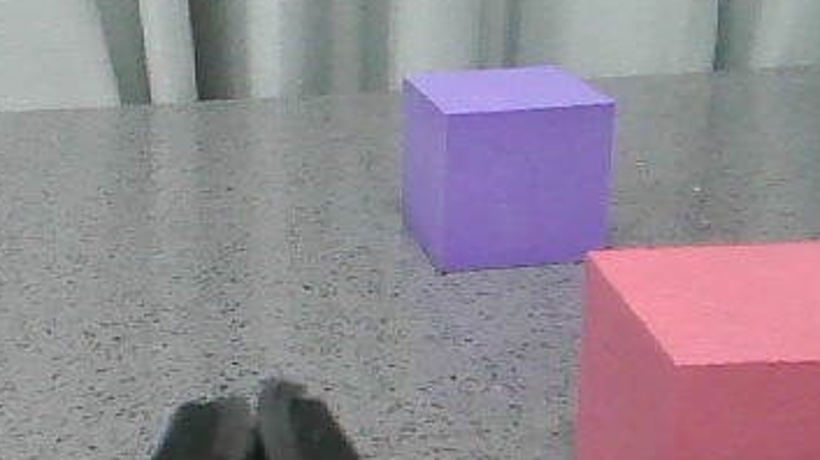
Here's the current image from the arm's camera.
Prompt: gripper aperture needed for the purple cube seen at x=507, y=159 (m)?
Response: roughly 0.079 metres

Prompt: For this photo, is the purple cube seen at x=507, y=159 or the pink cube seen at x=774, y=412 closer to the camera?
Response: the pink cube

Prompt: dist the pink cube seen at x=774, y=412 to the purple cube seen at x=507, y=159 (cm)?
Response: roughly 18.5 centimetres

